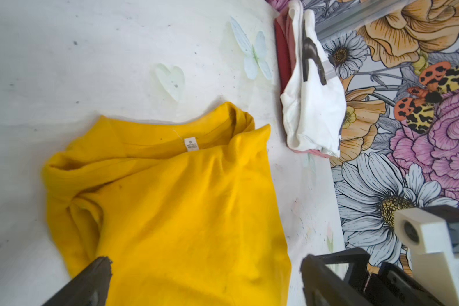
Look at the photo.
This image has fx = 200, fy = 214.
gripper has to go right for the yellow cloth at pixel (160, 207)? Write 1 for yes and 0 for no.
0
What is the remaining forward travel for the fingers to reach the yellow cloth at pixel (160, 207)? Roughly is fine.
5 centimetres or so.
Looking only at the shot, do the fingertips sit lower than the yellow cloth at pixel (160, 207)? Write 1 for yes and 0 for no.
1.
